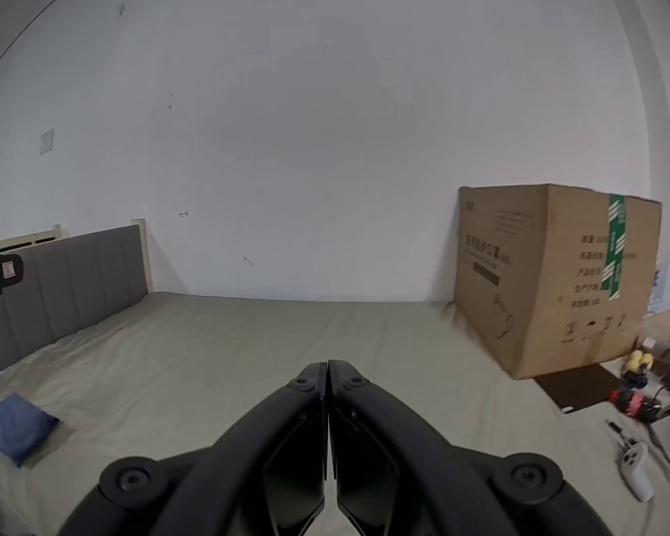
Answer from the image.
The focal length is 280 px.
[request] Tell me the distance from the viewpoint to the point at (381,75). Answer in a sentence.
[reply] It's roughly 962 millimetres from the lens.
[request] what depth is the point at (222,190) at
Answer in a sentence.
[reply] I'd say 1141 millimetres.
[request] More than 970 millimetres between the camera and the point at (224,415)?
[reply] Nope.
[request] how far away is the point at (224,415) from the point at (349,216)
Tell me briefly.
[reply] About 864 millimetres apart.
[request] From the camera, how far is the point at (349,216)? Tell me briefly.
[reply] 1132 millimetres, roughly.
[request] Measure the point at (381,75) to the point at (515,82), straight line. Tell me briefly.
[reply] Estimated: 638 millimetres.
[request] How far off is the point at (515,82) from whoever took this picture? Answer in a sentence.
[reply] The depth is 898 millimetres.
